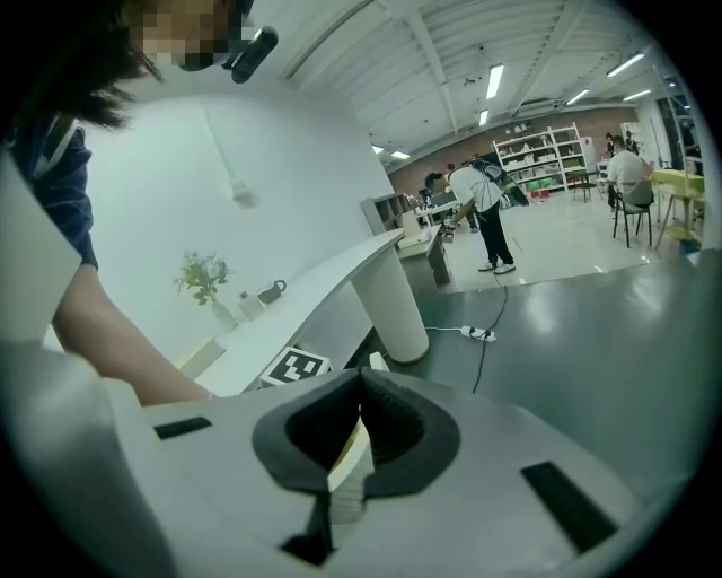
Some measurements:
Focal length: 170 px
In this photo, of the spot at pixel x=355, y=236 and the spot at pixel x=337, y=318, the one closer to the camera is the spot at pixel x=337, y=318.
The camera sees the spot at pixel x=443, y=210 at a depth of 3.57 meters.
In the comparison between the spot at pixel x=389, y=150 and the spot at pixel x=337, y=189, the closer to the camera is the spot at pixel x=337, y=189.
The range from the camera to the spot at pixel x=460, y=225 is 4.09 meters.
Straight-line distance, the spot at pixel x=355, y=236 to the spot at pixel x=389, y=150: 3.84 meters.
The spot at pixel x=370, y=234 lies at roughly 1.55 meters from the camera.
